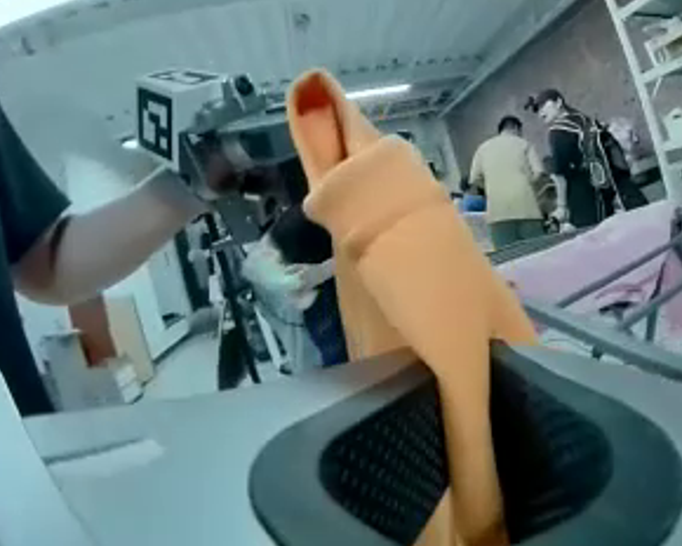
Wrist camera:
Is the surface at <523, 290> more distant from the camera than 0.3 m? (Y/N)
Y
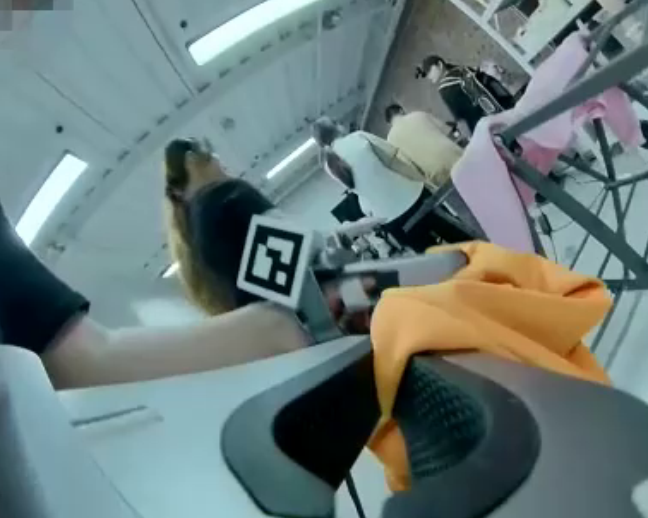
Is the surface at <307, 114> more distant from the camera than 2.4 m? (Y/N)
Y
